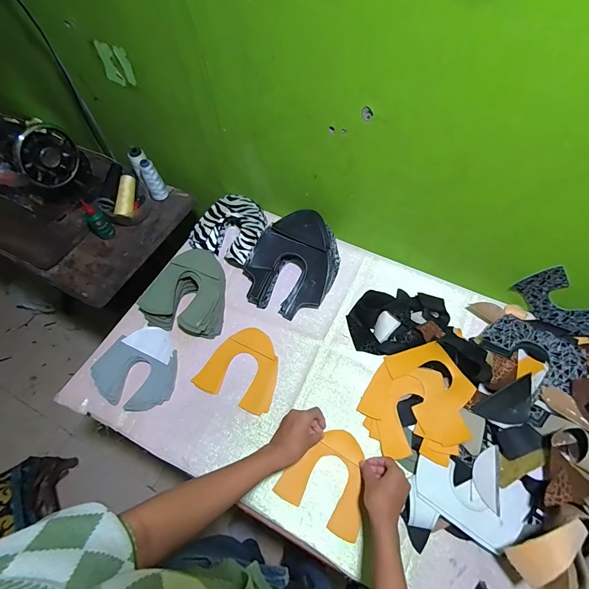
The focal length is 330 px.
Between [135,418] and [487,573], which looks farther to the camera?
[135,418]

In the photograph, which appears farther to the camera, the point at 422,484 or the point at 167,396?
the point at 167,396

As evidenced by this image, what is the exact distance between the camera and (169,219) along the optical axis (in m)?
0.914

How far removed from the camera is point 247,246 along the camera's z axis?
79.0 cm

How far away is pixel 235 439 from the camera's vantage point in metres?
0.626

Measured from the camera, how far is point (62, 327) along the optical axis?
168.5 cm

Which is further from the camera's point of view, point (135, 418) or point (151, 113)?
point (151, 113)

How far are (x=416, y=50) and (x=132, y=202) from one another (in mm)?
731

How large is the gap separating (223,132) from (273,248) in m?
0.285

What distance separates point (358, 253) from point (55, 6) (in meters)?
0.849

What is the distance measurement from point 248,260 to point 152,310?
0.237 meters

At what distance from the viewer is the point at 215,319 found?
721mm

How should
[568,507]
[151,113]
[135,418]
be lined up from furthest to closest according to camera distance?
[151,113] > [135,418] > [568,507]

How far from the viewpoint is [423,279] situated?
0.765m

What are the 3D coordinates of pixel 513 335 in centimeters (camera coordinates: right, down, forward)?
(45.4, 8.5, 67.4)

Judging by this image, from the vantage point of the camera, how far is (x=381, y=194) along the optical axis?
2.276 feet

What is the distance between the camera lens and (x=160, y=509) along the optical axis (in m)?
0.371

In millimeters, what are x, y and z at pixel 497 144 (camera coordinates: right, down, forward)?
(326, -241, 522)

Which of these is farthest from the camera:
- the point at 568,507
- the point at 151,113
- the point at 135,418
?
the point at 151,113

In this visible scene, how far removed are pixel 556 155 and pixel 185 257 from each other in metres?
0.706

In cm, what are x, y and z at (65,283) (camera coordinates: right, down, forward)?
(-54.7, -2.7, 80.4)

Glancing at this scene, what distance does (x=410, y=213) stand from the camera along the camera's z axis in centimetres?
70.8

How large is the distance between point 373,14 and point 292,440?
62.2 cm
